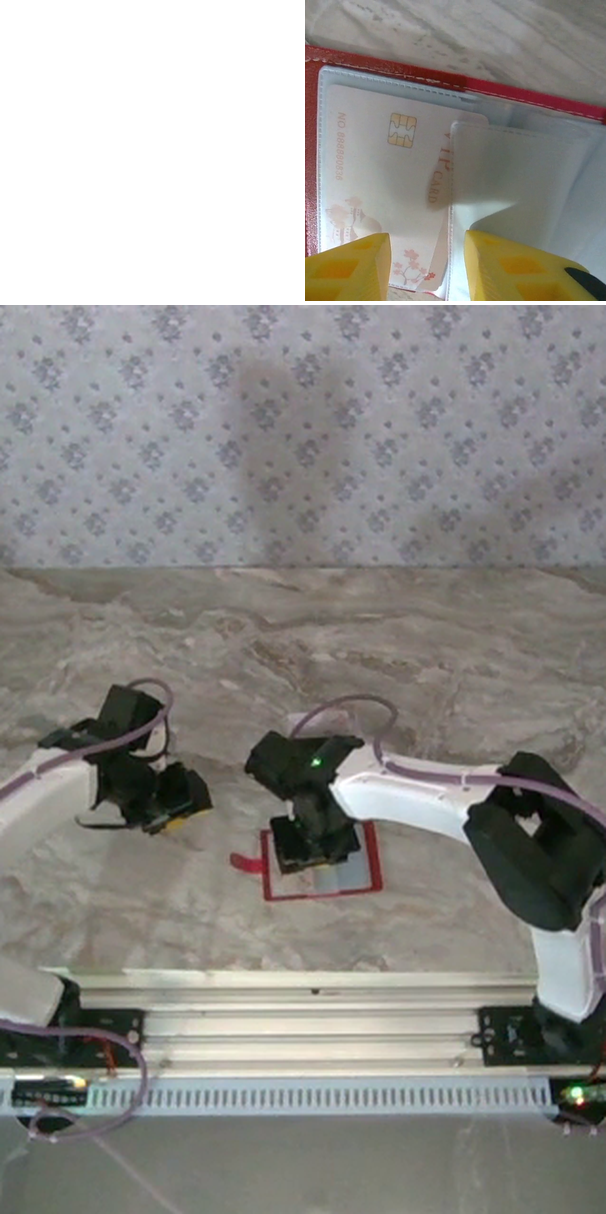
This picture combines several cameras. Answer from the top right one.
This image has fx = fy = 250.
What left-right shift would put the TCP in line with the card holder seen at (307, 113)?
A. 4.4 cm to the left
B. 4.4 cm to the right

A.

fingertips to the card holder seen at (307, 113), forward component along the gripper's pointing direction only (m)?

0.016 m

